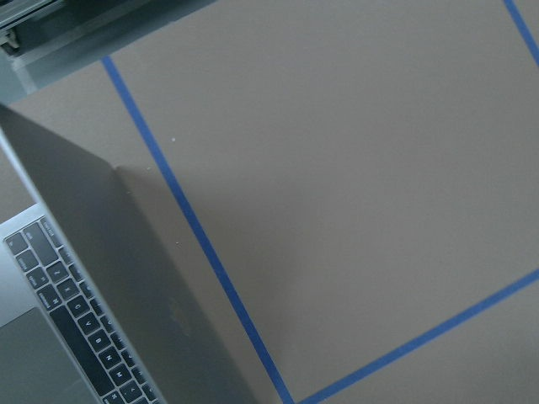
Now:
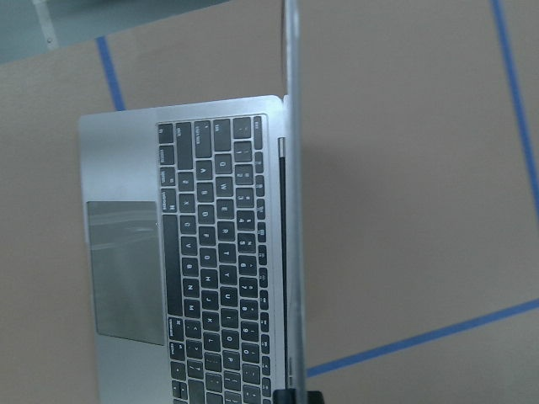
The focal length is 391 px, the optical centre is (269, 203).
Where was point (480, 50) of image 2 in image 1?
out of view
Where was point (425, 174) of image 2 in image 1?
out of view
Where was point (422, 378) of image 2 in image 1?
out of view
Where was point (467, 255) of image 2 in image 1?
out of view
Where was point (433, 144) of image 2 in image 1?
out of view
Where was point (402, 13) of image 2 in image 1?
out of view
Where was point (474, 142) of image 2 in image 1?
out of view
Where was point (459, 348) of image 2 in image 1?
out of view
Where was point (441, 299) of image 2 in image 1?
out of view
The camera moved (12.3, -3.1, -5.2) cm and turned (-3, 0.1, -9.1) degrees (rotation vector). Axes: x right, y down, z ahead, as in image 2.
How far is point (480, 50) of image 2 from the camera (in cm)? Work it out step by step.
Match in image 1: out of view, so can't triangulate
Depth by eye ≈ 42.1 cm
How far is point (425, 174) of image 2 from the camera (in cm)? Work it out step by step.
Match in image 1: out of view, so can't triangulate
Depth by eye ≈ 42.1 cm
